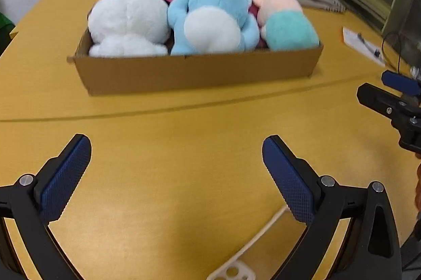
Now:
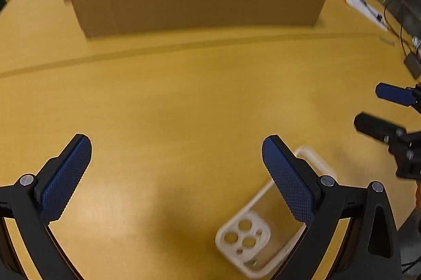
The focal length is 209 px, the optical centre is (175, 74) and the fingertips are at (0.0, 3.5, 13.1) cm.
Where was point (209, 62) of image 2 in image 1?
[208, 122]
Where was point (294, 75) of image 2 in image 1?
[288, 132]
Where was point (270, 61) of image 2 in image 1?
[265, 120]
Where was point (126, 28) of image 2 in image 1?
[128, 88]
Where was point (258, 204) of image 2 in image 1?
[247, 252]
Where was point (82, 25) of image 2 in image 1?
[84, 83]
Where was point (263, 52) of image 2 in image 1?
[259, 111]
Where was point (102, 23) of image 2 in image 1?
[104, 82]
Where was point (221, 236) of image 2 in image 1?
out of view
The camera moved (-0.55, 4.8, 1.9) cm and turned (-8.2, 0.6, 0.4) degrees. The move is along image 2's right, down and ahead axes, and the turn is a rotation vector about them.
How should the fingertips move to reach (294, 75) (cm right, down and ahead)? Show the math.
Match in image 1: (288, 132)
Lens distortion: too large to triangulate
Depth ≈ 27.5 cm
Right of the camera ≈ 17.7 cm
Down from the camera ≈ 0.1 cm
Offset = (right, down, depth) − fingertips = (17.7, 0.1, 27.5) − (0.0, 3.5, 13.1) = (17.7, -3.4, 14.4) cm
If I closed now, would that point be between the fingertips? no
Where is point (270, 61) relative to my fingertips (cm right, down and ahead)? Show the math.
Match in image 1: (265, 120)
Lens distortion: too large to triangulate
Depth ≈ 29.3 cm
Right of the camera ≈ 14.2 cm
Down from the camera ≈ -2.0 cm
Offset = (right, down, depth) − fingertips = (14.2, -2.0, 29.3) − (0.0, 3.5, 13.1) = (14.2, -5.5, 16.2) cm
If I closed now, would that point be between the fingertips? no
